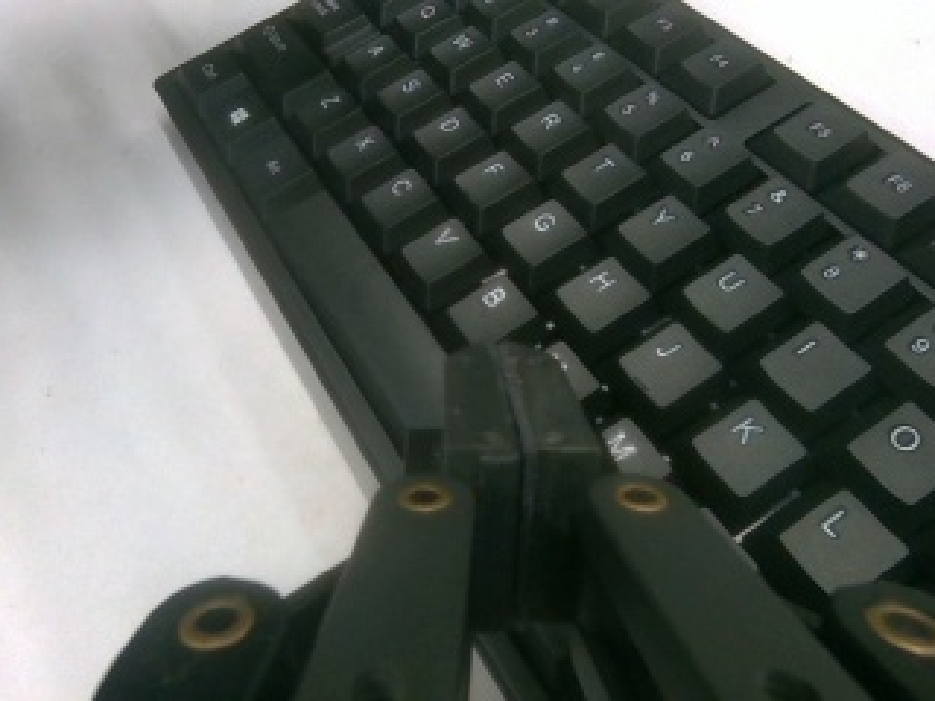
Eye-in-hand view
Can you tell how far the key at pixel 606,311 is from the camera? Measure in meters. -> Approximately 0.119 m.
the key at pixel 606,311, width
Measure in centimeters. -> Approximately 1.7 cm.
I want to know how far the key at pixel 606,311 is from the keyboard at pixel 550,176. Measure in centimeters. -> Approximately 3.9 cm.
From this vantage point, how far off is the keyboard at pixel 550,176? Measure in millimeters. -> Approximately 141 mm.
